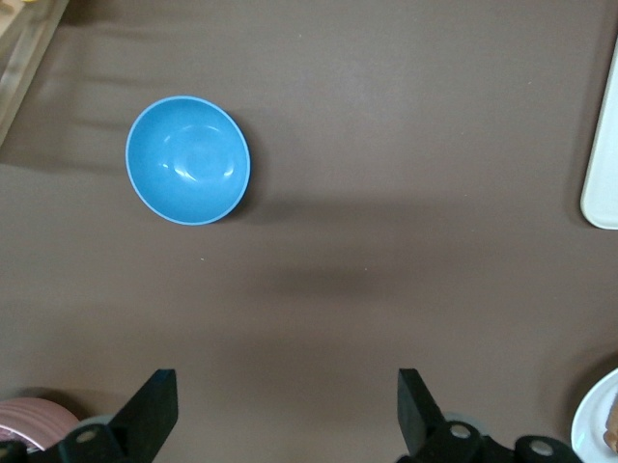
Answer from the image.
The estimated depth of the point at 195,179 from the camera is 17.2 inches.
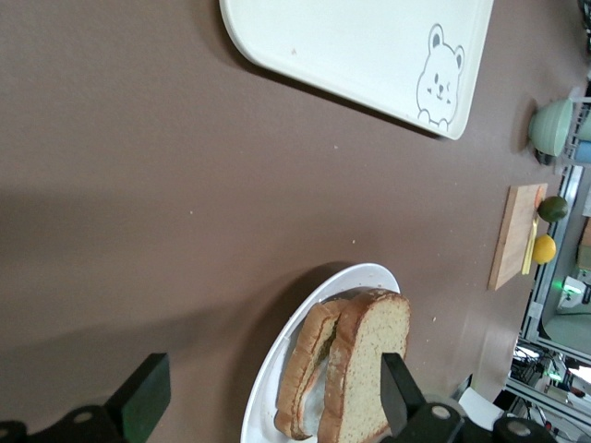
The estimated depth of the point at 278,320 from the camera is 11.5 inches.
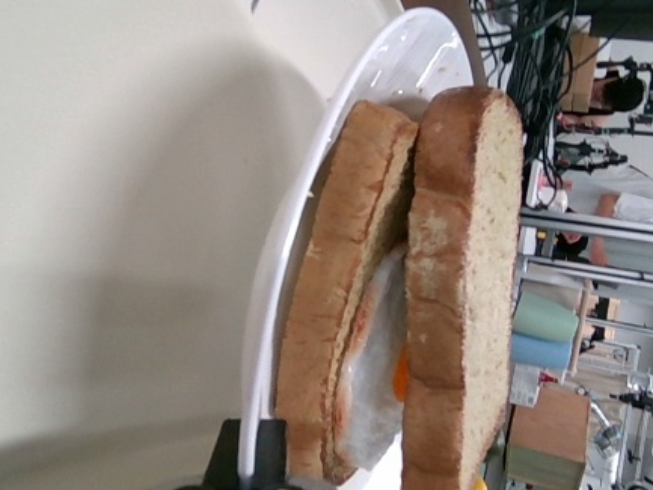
The estimated depth of the point at 35,225 from the camera is 5.5 inches.
